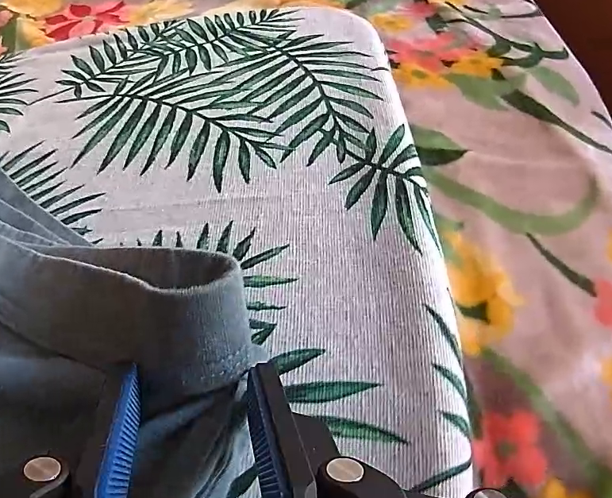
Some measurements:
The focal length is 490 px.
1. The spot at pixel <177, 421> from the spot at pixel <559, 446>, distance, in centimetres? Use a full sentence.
A string stretched from the spot at pixel <177, 421> to the spot at pixel <559, 446> would measure 37.6 centimeters.
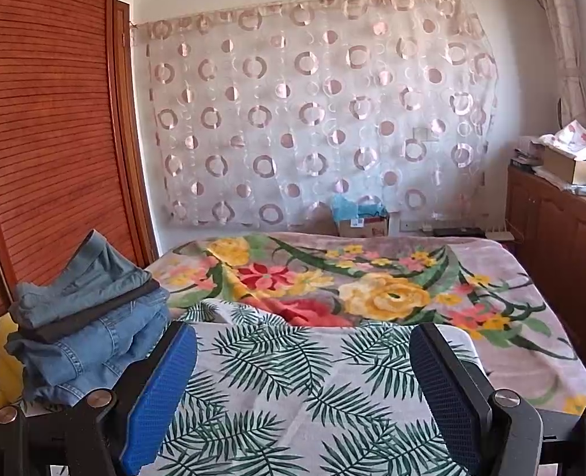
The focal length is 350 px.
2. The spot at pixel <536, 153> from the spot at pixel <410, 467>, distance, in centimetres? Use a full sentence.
A string stretched from the spot at pixel <536, 153> to the spot at pixel <410, 467> would measure 195.4 centimeters.
